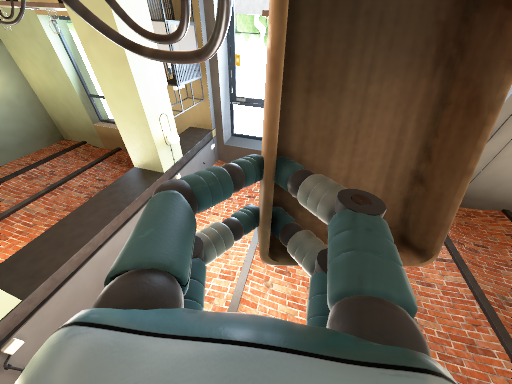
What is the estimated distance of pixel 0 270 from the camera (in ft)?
5.79

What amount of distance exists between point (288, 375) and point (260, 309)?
2821 mm

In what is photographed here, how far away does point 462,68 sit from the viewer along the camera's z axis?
11.2cm

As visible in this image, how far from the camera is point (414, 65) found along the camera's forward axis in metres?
0.12

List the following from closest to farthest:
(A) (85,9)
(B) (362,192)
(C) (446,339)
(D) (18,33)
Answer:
(B) (362,192)
(A) (85,9)
(C) (446,339)
(D) (18,33)

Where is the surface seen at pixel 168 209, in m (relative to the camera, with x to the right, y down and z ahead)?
(-0.029, 0.006, 0.064)

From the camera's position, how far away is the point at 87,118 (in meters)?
5.06

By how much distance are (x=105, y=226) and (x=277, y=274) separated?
226.5cm

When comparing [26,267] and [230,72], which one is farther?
[230,72]

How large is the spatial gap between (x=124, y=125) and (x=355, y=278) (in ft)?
10.78

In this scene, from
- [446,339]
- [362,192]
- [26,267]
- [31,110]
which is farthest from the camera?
[31,110]

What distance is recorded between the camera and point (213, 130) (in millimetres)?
4391

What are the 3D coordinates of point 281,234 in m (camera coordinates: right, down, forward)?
(0.016, 0.026, 0.118)

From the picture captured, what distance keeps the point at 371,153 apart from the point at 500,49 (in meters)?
0.07

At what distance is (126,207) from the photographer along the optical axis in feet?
7.94

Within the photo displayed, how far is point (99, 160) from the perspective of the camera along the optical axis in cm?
489.1

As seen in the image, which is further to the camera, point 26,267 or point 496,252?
point 496,252

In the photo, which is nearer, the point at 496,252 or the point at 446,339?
the point at 446,339

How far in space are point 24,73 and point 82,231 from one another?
18.343 feet

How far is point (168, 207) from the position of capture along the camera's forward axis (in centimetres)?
6.4

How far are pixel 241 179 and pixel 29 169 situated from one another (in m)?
6.95

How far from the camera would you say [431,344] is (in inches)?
89.17

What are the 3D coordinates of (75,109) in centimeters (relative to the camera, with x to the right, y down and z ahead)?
(-465.2, -212.6, 497.5)
